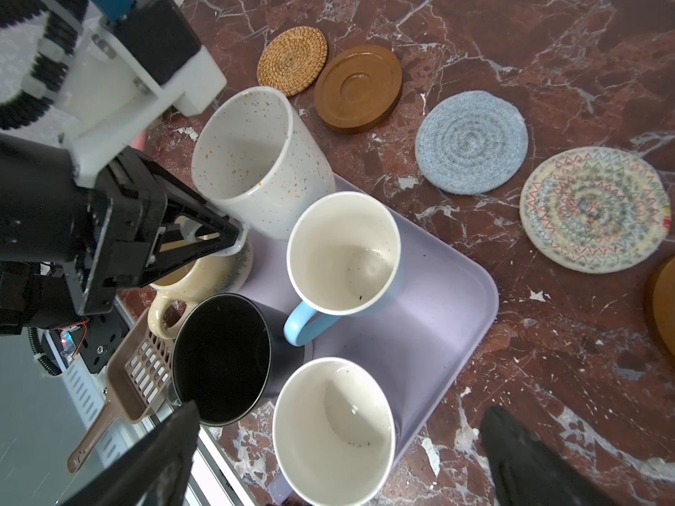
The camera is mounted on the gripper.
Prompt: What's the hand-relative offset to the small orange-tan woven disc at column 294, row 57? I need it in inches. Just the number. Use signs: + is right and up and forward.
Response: (-2.0, 5.4, 16.1)

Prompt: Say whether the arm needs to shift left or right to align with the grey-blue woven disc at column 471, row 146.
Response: right

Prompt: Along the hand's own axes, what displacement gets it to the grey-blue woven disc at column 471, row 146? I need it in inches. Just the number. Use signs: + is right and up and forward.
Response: (5.6, 1.9, 9.5)

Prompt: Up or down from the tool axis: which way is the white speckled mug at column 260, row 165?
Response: up

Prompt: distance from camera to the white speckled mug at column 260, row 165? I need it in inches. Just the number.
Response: 10.7

